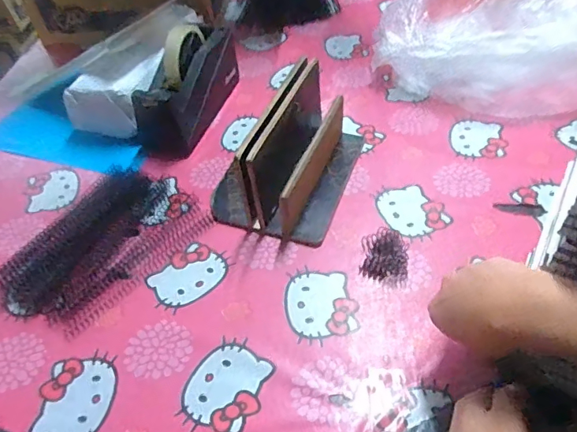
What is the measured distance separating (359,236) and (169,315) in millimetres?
231

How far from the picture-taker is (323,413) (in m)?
0.43

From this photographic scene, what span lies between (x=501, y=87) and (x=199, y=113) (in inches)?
17.11

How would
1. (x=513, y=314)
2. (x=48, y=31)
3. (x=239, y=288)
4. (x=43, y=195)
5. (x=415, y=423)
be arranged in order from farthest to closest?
1. (x=48, y=31)
2. (x=43, y=195)
3. (x=239, y=288)
4. (x=415, y=423)
5. (x=513, y=314)

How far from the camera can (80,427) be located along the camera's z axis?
440 millimetres

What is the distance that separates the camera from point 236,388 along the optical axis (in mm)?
454

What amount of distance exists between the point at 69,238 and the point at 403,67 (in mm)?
522

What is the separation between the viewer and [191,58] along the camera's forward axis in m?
0.70

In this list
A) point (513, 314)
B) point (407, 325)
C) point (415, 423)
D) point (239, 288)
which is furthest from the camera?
point (239, 288)

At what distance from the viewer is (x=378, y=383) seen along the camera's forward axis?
1.451ft

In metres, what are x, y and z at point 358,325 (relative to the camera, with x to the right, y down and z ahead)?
(0.070, 0.111, 0.485)

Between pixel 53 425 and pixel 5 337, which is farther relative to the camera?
pixel 5 337

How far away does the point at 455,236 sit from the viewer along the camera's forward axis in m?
0.55

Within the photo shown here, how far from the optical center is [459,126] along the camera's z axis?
68.0cm

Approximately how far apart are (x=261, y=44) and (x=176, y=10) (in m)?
0.17

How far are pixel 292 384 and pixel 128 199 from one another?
0.33 m

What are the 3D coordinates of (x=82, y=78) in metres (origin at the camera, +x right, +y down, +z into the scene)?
(-0.294, -0.196, 0.685)

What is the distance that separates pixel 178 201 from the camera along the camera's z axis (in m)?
0.62

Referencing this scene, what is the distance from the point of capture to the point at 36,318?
0.52m

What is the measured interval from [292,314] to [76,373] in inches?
8.71

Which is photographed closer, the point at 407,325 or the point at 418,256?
the point at 407,325

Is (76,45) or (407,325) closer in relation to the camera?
(407,325)

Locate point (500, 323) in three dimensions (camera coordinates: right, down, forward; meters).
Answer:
(0.143, 0.072, 0.324)
